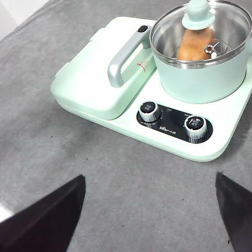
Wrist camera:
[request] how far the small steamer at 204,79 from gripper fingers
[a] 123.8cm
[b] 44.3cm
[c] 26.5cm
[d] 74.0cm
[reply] c
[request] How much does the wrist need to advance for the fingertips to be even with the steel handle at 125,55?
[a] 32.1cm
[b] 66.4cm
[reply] a
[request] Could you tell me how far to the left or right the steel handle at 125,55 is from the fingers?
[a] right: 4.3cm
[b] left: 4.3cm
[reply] b
